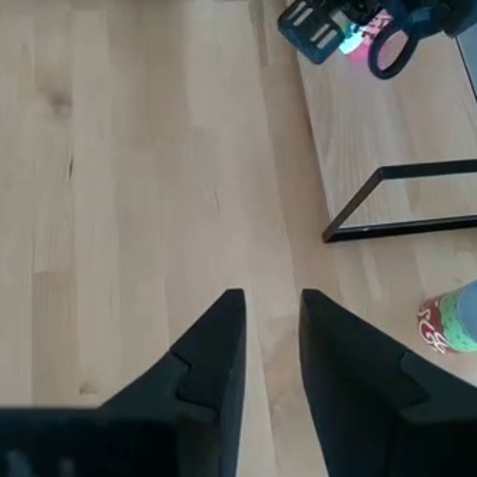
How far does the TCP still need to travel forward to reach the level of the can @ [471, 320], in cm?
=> The can @ [471, 320] is 27.2 centimeters ahead.
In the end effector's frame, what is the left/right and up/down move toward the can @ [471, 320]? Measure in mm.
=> Shift 220 millimeters right and 173 millimeters down.
